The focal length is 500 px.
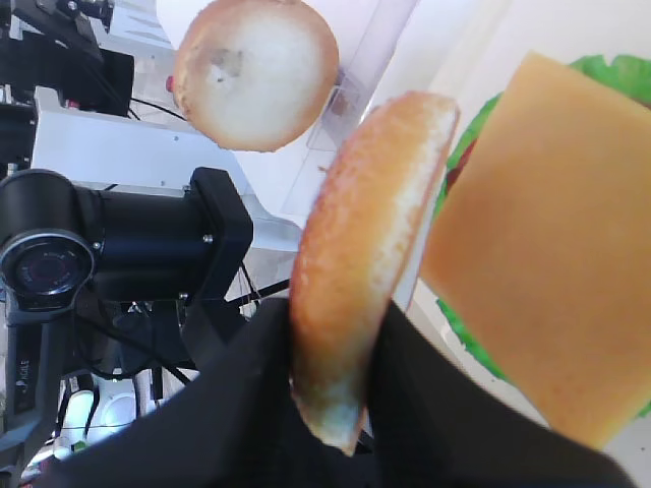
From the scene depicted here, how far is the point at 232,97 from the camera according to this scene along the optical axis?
280 mm

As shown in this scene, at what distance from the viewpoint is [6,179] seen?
396mm

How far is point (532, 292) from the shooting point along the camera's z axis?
0.509ft

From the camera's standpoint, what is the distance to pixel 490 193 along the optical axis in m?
0.169

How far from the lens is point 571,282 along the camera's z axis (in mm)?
145

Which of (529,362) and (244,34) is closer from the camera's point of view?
(529,362)

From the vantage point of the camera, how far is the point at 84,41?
3.358 feet

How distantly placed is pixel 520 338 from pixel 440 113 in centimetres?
8.5

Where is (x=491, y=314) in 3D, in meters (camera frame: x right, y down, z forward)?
(0.055, 0.029, 0.168)

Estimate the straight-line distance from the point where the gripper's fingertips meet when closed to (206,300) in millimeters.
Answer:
353

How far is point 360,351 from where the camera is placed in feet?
0.339

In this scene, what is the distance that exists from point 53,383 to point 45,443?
9.6cm

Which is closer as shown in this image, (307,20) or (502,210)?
(502,210)

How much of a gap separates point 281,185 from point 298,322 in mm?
265

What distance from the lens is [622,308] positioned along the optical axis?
0.133m

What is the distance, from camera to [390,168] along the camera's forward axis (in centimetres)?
10.1

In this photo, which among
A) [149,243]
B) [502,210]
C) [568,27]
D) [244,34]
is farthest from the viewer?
[149,243]

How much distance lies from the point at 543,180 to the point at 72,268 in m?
0.339

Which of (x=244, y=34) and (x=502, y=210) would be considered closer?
(x=502, y=210)

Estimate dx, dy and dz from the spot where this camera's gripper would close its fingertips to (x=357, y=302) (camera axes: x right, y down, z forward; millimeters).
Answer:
(6, -10, -22)

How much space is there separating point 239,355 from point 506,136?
4.62 inches

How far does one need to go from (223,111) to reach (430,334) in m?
0.167

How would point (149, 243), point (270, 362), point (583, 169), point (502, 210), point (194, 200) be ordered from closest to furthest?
point (270, 362) < point (583, 169) < point (502, 210) < point (149, 243) < point (194, 200)

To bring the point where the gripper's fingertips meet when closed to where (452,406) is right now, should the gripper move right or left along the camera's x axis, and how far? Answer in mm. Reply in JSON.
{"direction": "right", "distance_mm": 18}

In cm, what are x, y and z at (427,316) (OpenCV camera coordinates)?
(5.0, 4.5, 25.1)

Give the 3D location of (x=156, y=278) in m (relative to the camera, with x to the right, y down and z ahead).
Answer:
(-0.150, 0.043, 0.435)

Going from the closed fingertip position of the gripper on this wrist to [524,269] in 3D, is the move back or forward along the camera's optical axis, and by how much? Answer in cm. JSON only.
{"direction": "forward", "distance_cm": 3.5}
